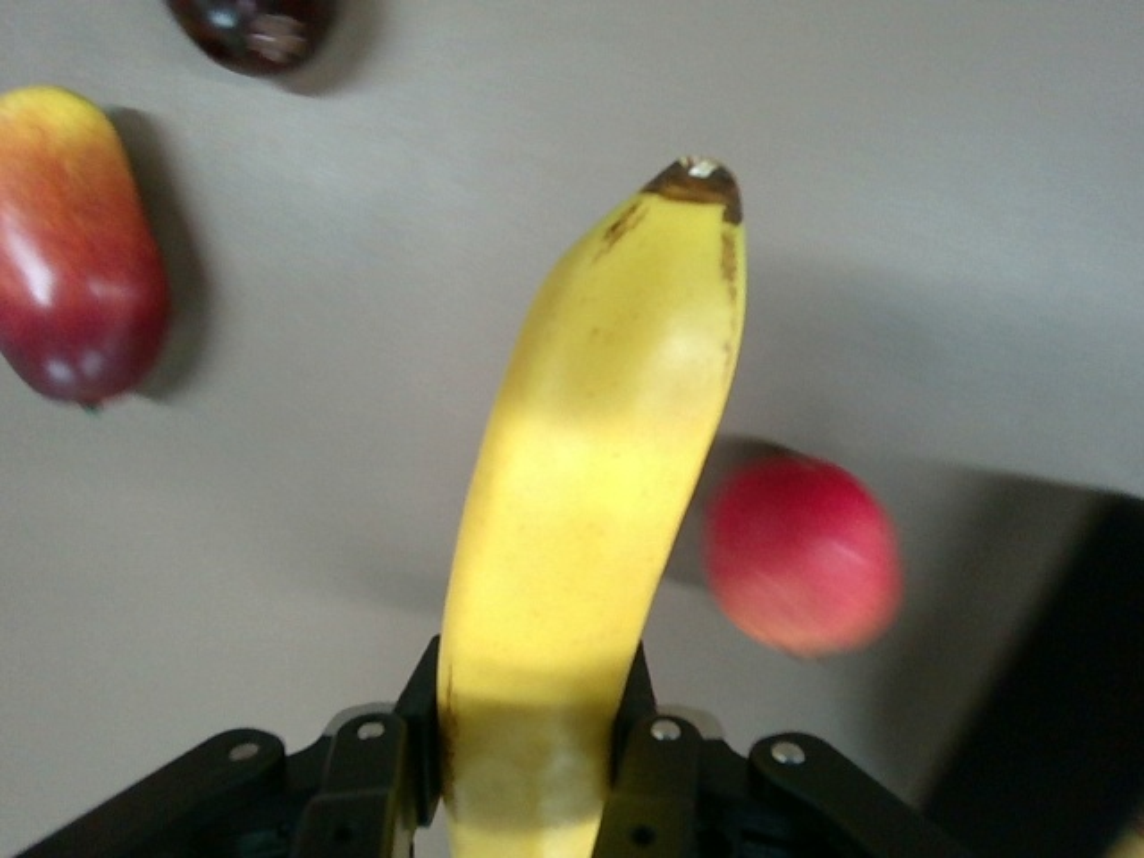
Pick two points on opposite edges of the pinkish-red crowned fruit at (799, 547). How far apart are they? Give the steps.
Physical size ~ 8.0 cm
Opposite edges: (784, 454), (817, 654)
Apparent size = sqrt((817 - 784)**2 + (654 - 454)**2) = 203 px
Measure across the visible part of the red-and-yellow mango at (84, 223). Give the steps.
Physical size ~ 11.7 cm
Opposite edges: (84, 100), (84, 404)
Apparent size = 404 - 100 = 304 px
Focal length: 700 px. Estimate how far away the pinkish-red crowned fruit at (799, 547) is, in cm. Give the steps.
Distance = focal length * physical size / apparent size = 700 * 8.0 / 203 = 27.6 cm
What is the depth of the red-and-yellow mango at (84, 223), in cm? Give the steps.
Distance = focal length * physical size / apparent size = 700 * 11.7 / 304 = 26.9 cm
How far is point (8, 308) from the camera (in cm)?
25.6
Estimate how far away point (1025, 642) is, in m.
0.334
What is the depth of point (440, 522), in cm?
33.5
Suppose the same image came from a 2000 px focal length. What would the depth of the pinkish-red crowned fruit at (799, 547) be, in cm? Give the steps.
Distance = focal length * physical size / apparent size = 2000 * 8.0 / 203 = 78.8 cm
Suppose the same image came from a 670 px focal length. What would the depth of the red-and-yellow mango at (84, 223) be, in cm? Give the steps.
Distance = focal length * physical size / apparent size = 670 * 11.7 / 304 = 25.8 cm
